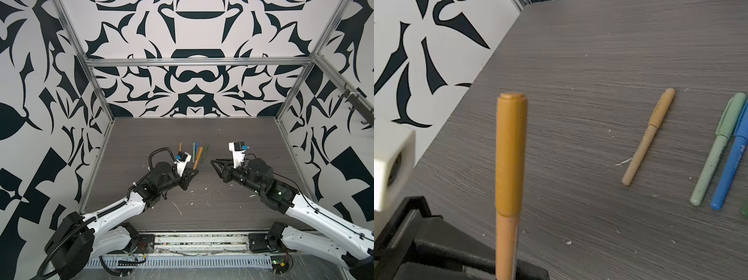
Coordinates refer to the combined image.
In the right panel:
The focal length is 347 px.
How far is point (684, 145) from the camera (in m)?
0.41
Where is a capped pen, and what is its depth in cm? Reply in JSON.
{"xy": [511, 154], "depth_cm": 14.6}
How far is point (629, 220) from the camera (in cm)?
39.4
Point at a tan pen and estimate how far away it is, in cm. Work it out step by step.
Pixel: (648, 139)
Edge pixels: (623, 185), (672, 88)
Apparent size = sqrt((672 - 623)^2 + (185 - 88)^2) = 109 px
Real size ≈ 13.8 cm
Depth = focal length * real size / apparent size = 347 * 13.8 / 109 = 43.9 cm
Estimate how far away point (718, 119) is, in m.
0.41
